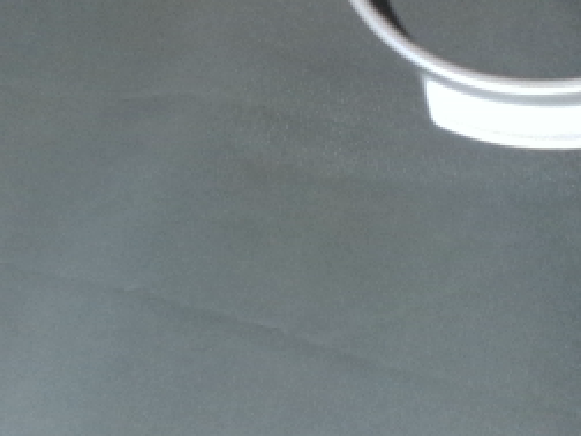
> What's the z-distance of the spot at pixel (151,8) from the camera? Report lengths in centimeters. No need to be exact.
56 cm
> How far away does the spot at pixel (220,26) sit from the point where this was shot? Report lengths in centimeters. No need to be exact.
52 cm
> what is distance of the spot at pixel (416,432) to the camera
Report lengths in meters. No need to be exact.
0.36 m
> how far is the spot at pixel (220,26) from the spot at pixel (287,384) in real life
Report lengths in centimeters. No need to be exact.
27 cm
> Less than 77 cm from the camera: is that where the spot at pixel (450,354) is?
Yes
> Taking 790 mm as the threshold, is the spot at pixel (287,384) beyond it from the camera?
No
